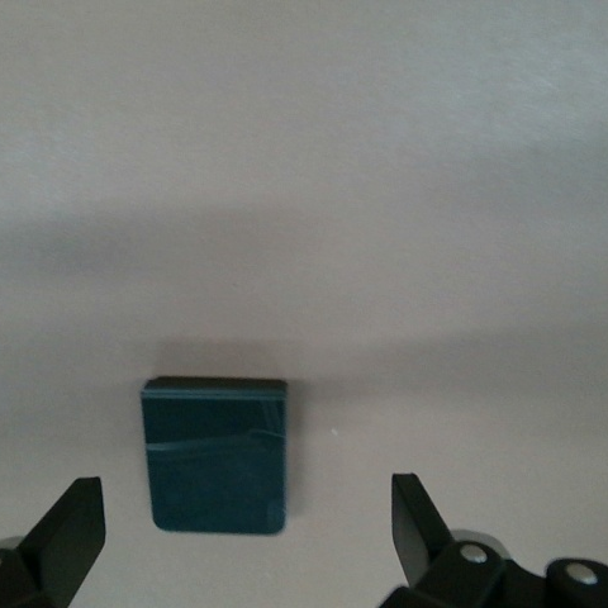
A grasp on the phone near (214, 456) requires a jaw opening of about 68 millimetres.
